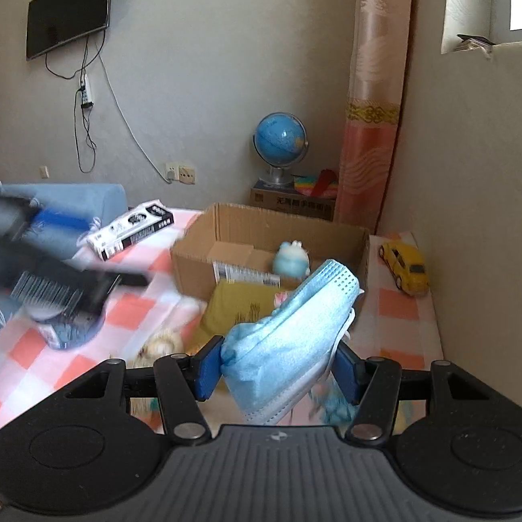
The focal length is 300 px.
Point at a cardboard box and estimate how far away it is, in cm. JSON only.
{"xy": [232, 243], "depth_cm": 45.6}
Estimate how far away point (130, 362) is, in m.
0.285
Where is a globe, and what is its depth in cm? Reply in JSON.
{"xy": [281, 135], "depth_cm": 100.0}
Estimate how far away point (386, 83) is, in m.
0.652
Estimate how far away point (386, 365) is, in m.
0.090
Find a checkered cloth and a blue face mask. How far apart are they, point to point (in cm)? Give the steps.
Checkered cloth: pixel (131, 321), depth ≈ 33.1 cm
Blue face mask: pixel (274, 359), depth ≈ 11.7 cm
Difference in the image plane ≈ 18.1 cm
Depth difference = 33.1 − 11.7 = 21.4 cm
Straight-line distance = √(difference in the image plane² + depth difference²) = √(18.1² + 21.4²) = 28.0 cm
